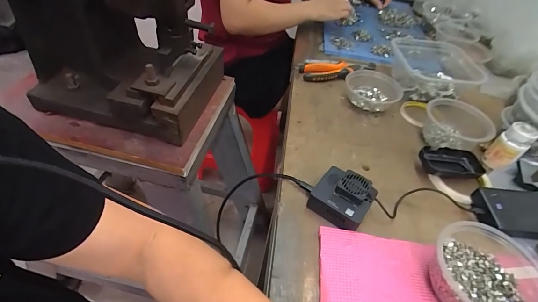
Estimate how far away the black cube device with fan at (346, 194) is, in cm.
42.6
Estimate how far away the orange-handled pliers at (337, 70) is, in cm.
69.1
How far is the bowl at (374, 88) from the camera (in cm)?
61.4
